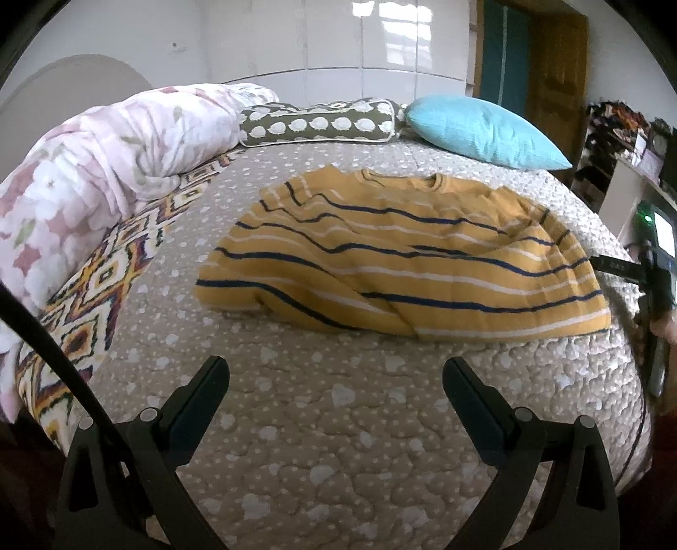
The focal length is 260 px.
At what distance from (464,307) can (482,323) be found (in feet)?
0.07

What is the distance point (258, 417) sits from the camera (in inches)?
6.11

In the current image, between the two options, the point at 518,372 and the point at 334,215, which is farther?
the point at 334,215

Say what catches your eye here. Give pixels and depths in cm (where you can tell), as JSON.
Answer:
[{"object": "yellow striped sweater", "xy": [405, 270], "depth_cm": 19.4}, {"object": "turquoise pillow", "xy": [482, 131], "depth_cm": 44.1}, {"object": "floral duvet", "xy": [97, 170]}, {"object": "spotted bolster", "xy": [317, 125], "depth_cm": 52.7}]

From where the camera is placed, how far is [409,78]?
1.55 meters

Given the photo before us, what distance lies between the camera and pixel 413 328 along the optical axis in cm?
18.1

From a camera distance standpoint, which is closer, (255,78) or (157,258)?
(157,258)

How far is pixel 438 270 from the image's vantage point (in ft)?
0.62

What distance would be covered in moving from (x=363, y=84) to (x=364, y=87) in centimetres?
2.4

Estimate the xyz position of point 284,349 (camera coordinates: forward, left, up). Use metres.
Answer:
(0.198, 0.042, -0.051)

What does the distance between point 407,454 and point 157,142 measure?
0.59 m

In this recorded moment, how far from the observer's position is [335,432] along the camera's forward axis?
14.8 centimetres

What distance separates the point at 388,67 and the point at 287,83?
0.82m

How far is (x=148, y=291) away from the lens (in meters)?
0.24

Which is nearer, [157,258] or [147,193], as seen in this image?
[157,258]

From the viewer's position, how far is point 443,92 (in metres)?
1.60

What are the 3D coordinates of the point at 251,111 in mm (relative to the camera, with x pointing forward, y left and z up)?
(529, 217, 438)

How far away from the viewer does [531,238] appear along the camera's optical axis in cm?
21.5
